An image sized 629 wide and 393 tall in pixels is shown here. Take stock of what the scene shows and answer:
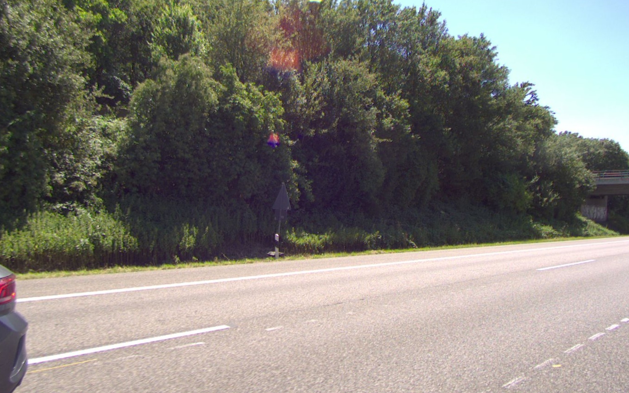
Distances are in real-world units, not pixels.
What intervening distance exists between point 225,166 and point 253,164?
1307 mm

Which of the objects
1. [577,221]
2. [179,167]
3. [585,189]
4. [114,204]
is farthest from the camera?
[585,189]

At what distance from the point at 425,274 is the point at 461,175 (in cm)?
2636

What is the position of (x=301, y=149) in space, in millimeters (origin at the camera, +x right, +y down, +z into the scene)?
(-742, -2478, 25201)

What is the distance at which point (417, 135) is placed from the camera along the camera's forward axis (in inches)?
1158

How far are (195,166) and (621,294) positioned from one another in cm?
1418

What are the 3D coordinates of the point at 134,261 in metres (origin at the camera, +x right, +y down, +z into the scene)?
(-6.08, 2.11, 14.86)

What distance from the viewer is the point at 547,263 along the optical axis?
16402 millimetres

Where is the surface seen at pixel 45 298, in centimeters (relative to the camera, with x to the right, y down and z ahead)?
(-476, 174, 757)

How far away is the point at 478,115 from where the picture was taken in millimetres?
39885

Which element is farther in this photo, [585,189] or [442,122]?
[585,189]

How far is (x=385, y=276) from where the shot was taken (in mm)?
11951

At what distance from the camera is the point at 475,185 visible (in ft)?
136

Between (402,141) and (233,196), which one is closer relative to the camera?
(233,196)

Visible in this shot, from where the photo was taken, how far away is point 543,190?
161 feet

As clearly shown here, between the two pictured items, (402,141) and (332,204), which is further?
(402,141)

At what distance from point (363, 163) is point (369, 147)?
1.02m

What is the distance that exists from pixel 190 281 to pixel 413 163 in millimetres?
24818

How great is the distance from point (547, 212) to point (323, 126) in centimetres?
3322

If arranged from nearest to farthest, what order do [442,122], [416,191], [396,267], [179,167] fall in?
[396,267], [179,167], [416,191], [442,122]

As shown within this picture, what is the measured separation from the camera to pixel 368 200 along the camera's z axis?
2770 cm

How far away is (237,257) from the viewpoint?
1730 cm

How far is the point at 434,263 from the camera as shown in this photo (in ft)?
50.8
